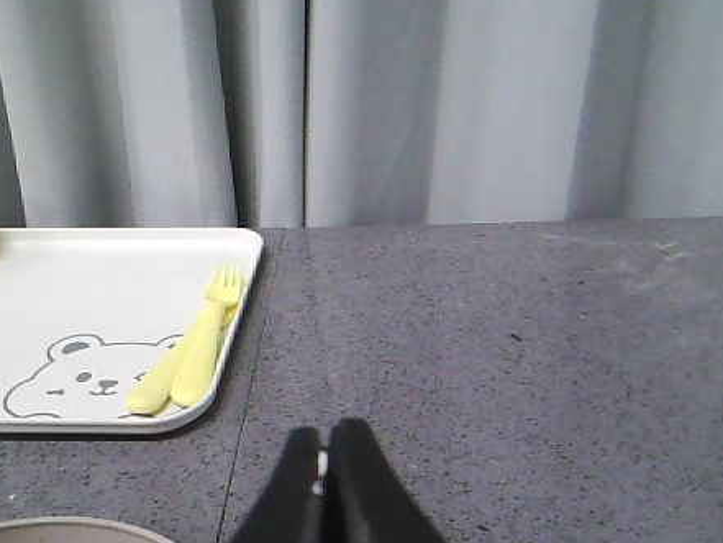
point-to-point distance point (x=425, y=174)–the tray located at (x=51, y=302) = 0.336 meters
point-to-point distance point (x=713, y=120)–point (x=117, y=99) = 0.504 meters
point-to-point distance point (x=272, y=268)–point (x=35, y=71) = 0.257 meters
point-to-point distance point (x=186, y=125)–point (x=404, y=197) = 0.203 meters
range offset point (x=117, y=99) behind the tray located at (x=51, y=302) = 0.102 meters
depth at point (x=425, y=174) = 0.725 meters
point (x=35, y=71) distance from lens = 0.655 meters
